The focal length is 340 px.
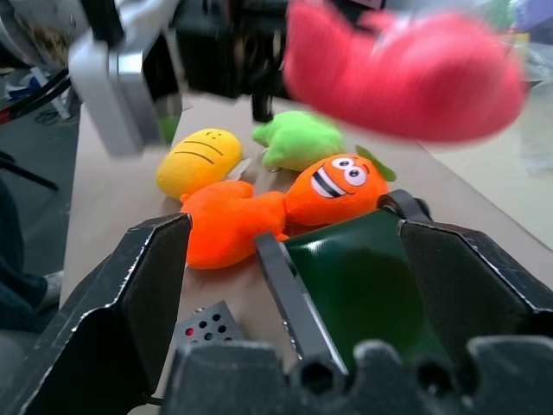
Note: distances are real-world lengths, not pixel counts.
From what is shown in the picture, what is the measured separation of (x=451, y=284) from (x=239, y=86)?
14.2 cm

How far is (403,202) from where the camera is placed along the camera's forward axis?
0.257 meters

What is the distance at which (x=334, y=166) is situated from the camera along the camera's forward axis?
31.4 centimetres

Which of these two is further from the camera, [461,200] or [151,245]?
[461,200]

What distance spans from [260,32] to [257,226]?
150 millimetres

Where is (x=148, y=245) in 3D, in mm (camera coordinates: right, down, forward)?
(-25, 8, 70)

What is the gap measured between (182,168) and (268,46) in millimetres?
186

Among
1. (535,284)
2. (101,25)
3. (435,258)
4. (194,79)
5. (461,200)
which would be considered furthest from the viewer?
(461,200)

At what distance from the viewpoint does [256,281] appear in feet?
0.913

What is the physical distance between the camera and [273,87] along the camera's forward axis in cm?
18.5

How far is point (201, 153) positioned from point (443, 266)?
0.959 feet

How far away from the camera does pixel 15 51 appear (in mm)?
235

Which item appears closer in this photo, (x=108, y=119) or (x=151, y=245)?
(x=151, y=245)

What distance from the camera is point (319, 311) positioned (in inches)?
8.02

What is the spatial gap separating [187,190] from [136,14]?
20.6 cm

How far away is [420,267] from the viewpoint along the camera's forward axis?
0.093 m

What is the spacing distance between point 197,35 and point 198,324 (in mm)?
177

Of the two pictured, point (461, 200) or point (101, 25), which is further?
point (461, 200)

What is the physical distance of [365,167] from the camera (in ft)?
1.038

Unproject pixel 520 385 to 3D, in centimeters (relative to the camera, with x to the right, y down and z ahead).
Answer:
(3.5, 2.5, 4.7)

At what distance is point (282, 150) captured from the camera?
1.173 ft

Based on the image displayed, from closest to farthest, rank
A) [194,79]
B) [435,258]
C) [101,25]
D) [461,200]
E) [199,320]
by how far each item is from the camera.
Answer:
[435,258] → [101,25] → [194,79] → [199,320] → [461,200]

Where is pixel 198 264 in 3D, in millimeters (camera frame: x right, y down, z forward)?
(-58, 47, 274)
